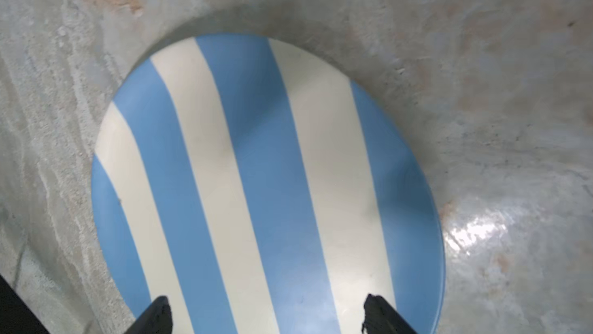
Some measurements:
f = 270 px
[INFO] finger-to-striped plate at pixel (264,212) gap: 56 mm
